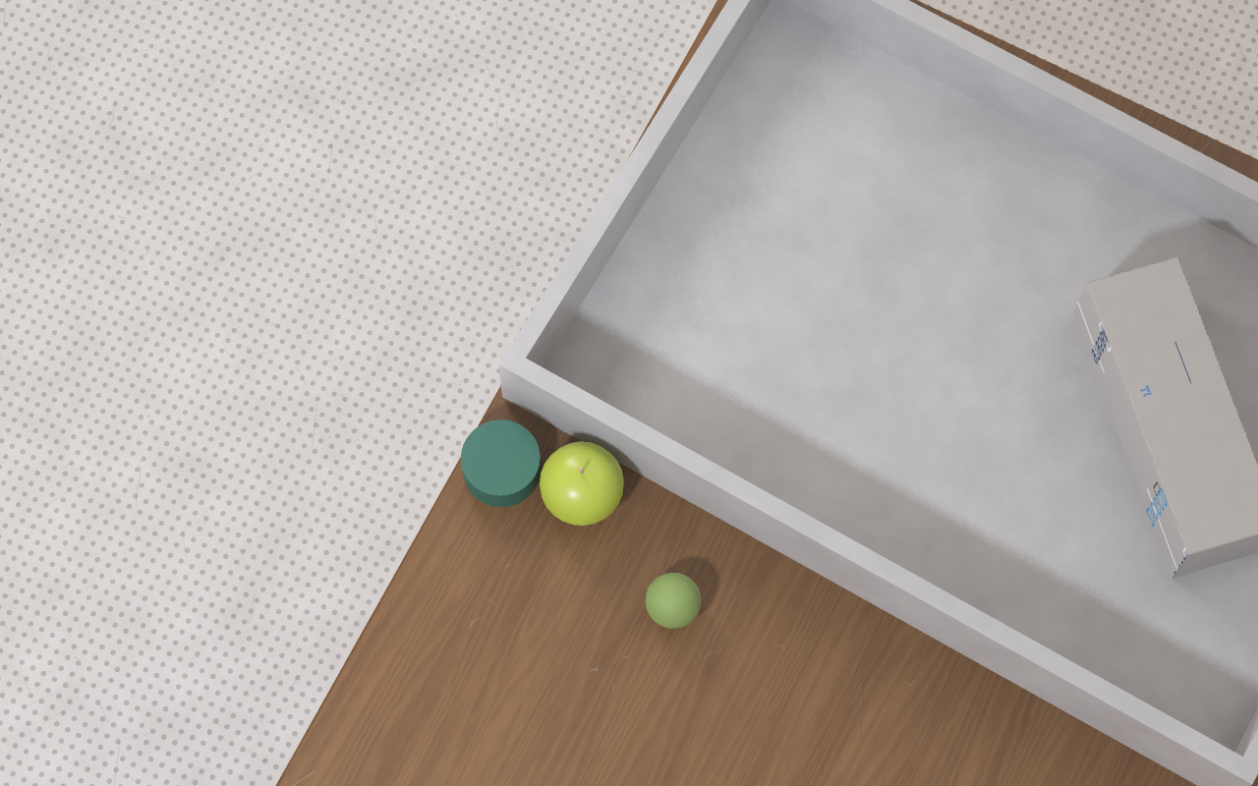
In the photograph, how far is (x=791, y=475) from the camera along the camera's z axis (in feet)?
7.001

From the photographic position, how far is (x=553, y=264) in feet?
9.535

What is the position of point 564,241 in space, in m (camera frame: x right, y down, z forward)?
(-0.064, -0.152, 2.914)

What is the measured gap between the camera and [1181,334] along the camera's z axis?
2.099 meters

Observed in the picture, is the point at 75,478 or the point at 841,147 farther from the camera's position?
the point at 75,478

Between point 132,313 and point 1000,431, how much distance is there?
107.1 centimetres

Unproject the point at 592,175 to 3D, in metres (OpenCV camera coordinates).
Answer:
(-0.037, -0.219, 2.936)

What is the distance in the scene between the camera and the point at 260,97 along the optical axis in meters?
2.960

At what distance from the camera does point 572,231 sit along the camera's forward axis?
2917 mm

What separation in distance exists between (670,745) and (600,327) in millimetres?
318

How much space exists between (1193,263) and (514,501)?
21.27 inches

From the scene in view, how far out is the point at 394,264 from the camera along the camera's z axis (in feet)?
9.531

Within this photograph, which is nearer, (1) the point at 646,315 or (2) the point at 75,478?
(1) the point at 646,315

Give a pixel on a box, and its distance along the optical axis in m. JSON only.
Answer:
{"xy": [1172, 415], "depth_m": 2.080}

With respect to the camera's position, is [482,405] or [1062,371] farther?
[482,405]

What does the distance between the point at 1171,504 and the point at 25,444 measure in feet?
4.099

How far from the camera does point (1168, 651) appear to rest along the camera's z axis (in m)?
2.095

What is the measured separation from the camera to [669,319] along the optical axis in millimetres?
2171
